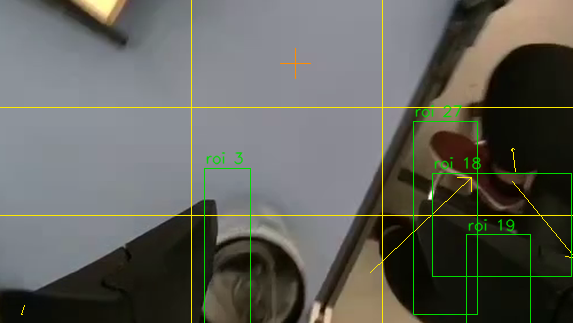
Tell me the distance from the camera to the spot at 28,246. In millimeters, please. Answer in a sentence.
Its depth is about 277 mm.
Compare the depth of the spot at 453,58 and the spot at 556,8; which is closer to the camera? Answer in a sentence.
It looks like the spot at 453,58 is nearer.
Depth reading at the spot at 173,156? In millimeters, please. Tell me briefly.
About 290 mm from the camera.
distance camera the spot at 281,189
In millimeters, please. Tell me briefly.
Around 298 mm.
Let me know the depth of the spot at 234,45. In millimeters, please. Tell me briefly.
Looks like 298 mm.
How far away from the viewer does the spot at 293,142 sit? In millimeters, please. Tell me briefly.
About 299 mm.
